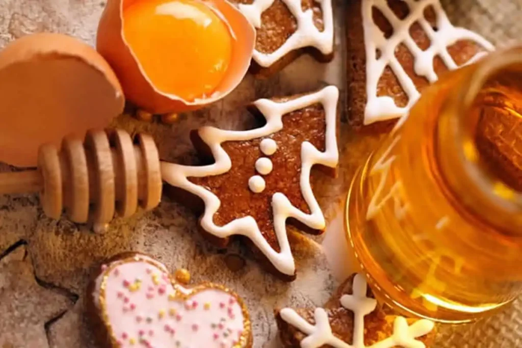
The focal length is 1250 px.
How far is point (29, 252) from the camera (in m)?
0.367
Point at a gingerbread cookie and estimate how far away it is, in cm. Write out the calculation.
Location: (263, 175)
Opposite edges: (211, 238), (335, 87)
Apparent span = sqrt((335 - 211)^2 + (238 - 87)^2) = 195 px
Real span: about 6.0 cm
Distance = focal length * real span / apparent span = 1250 * 6.0 / 195 = 38.5 cm
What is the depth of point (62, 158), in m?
0.351
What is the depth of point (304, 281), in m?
0.391
